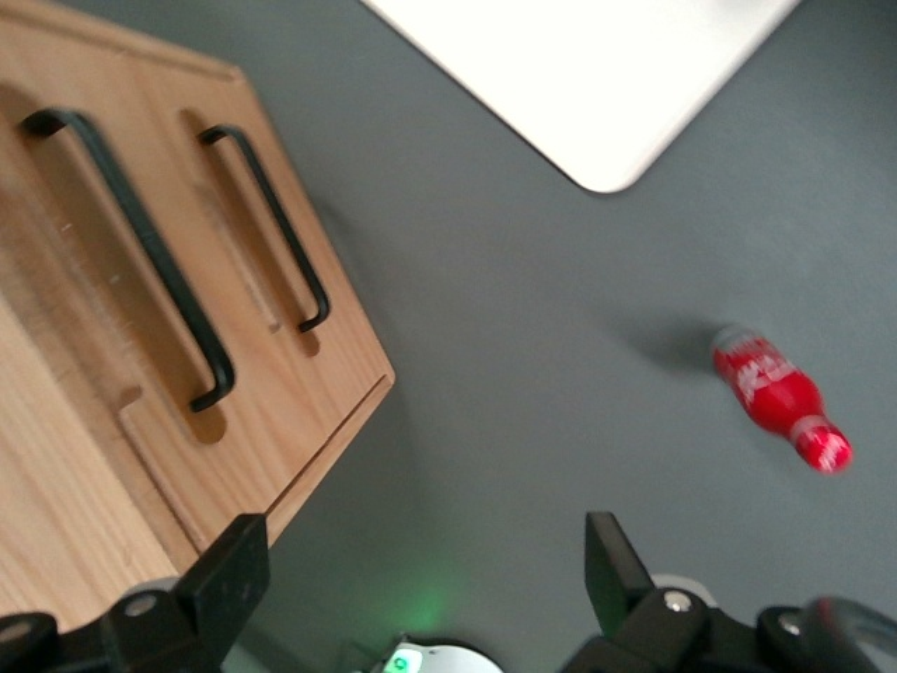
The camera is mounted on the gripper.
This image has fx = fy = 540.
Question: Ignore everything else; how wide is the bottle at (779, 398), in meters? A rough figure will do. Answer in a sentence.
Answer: The breadth of the bottle at (779, 398) is about 0.05 m.

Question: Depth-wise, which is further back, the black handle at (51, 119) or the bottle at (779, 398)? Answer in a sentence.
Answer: Of the black handle at (51, 119) and the bottle at (779, 398), the one with the larger depth is the bottle.

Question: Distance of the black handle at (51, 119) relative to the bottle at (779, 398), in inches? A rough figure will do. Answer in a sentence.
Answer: In the real scene, the bottle at (779, 398) and the black handle at (51, 119) are separated by 19 in, point to point.

